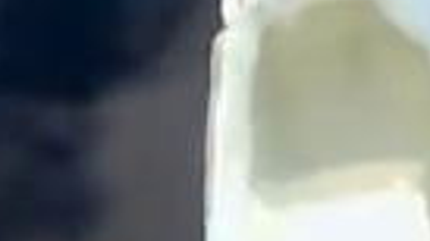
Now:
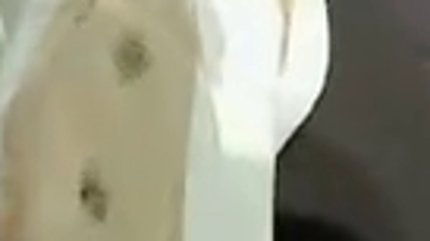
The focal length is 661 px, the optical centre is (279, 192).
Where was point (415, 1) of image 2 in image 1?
out of view
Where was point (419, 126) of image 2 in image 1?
out of view
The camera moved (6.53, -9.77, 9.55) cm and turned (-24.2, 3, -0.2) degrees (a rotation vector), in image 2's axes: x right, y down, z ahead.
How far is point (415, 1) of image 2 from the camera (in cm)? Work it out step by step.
Match in image 1: out of view, so can't triangulate
Estimated depth ≈ 16.2 cm
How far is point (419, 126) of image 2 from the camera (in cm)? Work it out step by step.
Match in image 1: out of view, so can't triangulate
Estimated depth ≈ 15.8 cm
